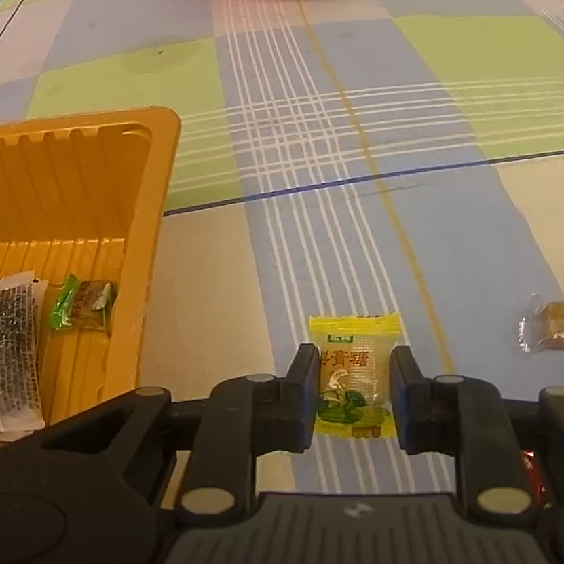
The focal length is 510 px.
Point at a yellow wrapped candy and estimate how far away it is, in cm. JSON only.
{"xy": [353, 347], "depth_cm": 15.5}
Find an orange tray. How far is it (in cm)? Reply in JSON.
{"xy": [30, 157], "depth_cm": 21.0}
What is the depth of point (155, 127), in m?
0.208
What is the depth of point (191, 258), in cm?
24.3
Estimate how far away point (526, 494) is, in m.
0.061
